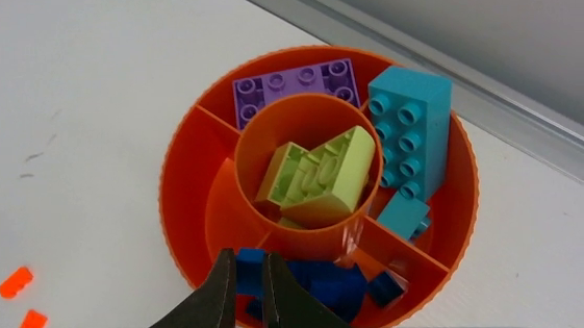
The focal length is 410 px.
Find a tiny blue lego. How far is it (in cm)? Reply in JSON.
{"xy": [383, 287], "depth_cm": 22.9}
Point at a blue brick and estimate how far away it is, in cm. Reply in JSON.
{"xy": [409, 100], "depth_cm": 18.0}
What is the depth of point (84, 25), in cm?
36.9
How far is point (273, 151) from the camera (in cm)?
21.1
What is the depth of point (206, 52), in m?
0.338
